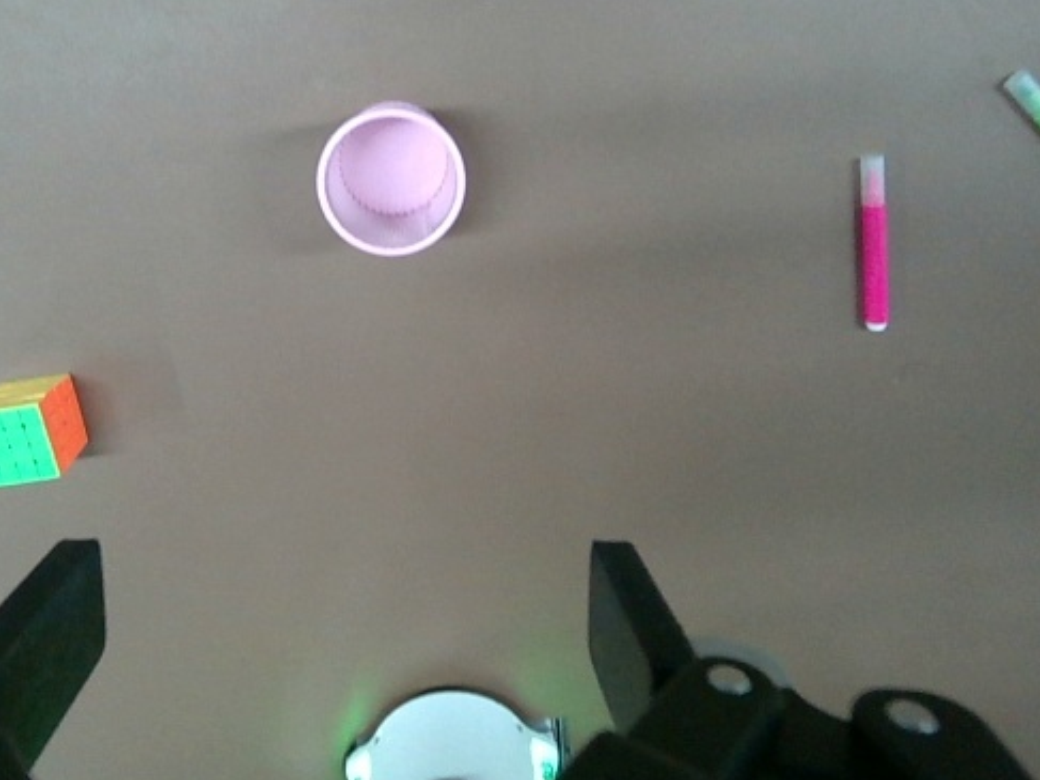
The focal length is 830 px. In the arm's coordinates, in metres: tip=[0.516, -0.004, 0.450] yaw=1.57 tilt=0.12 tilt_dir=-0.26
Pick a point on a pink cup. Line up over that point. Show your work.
Pink cup: at (389, 169)
Going straight down, the gripper lands at: (404, 236)
Error right in the picture ≈ -0.010 m
Error up in the picture ≈ 0.050 m
Picture right, in the arm's axes = (cos(yaw), sin(yaw)) = (cos(1.57), sin(1.57)) = (0.001, 1.000)
Picture up, in the arm's axes = (-sin(yaw), cos(yaw)) = (-1.000, 0.001)
Move = error right × picture right + error up × picture up = -0.010 × (0.001, 1.000) + 0.050 × (-1.000, 0.001) = (-0.050, -0.010) m
Goal = tip + move = (0.516, -0.004) + (-0.050, -0.010) = (0.466, -0.014) m
Length of the move = √((-0.050)² + (-0.010)²) = 0.051 m
Lined up already (within 0.02 m)? 0.051 ≥ 0.02, so no
